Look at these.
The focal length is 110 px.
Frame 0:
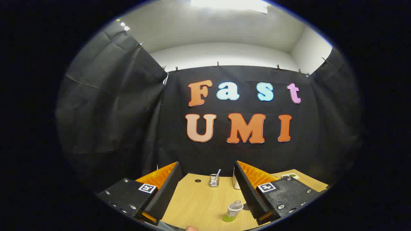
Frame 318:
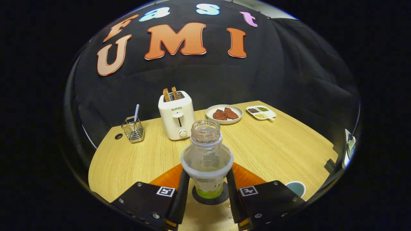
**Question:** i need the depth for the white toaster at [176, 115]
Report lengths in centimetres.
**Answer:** Roughly 33.2 centimeters.

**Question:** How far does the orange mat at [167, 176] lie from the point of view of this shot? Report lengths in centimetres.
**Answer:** It's 9.7 centimeters away.

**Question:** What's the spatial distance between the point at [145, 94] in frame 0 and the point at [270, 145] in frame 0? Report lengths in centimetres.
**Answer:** They're about 129.6 centimeters apart.

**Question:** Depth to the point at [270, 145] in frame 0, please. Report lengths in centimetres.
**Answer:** 86.2 centimeters or so.

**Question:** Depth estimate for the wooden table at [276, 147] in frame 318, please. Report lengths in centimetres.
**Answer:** Looks like 32.9 centimeters.

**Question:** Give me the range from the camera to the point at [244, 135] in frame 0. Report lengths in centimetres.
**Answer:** 91.5 centimeters.

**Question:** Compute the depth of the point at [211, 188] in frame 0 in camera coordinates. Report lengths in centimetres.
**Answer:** 61.9 centimeters.

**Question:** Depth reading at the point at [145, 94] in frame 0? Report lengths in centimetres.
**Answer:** Approximately 82.1 centimeters.

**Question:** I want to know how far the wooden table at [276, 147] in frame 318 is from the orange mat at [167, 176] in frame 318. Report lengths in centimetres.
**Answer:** Just about 38.9 centimeters.

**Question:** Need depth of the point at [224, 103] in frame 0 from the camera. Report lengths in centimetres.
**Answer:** Close to 101.6 centimeters.

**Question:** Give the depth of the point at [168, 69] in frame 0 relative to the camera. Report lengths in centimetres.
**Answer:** Around 136.6 centimeters.

